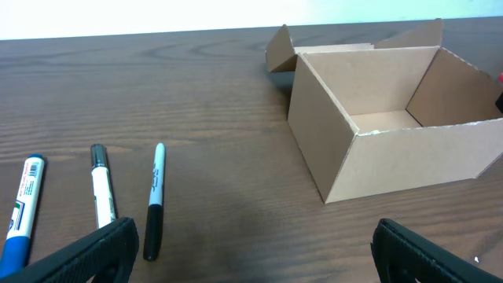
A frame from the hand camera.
Horizontally in the image, the box near (395, 121) is, relative to the blue-capped marker near (14, 255), to the right.
Considering only the image's vertical axis, the way the box near (395, 121) lies from the white marker near (104, 199) is up.
The vertical direction in the picture that takes the blue-capped marker near (14, 255) to the white marker near (104, 199) is up.
Keeping the gripper fixed, to line up with it the white marker near (104, 199) would have to be pushed in this view to the right.
Pushing the box near (395, 121) to the blue-capped marker near (14, 255) moves it, in depth from the camera, closer
